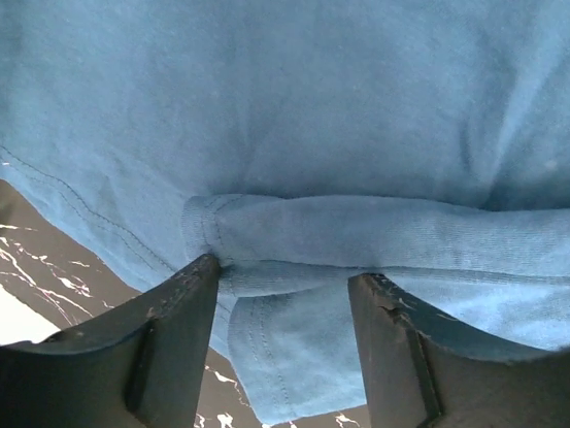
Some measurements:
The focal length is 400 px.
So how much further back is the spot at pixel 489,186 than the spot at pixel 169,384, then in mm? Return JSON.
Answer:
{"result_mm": 32}
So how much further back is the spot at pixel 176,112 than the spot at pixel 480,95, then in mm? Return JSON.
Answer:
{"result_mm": 35}
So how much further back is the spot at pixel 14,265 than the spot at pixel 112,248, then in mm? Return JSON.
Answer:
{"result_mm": 42}
